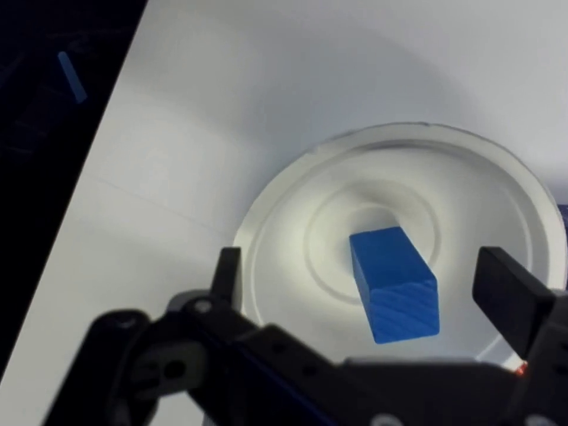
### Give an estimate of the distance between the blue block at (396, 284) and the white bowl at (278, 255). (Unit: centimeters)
8.0 centimeters

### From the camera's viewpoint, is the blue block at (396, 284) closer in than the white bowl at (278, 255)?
yes

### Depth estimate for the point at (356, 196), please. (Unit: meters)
0.256 meters

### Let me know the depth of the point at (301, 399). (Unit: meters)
0.077 meters

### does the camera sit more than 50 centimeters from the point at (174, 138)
no

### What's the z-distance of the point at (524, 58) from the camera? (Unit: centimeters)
22.9 centimeters

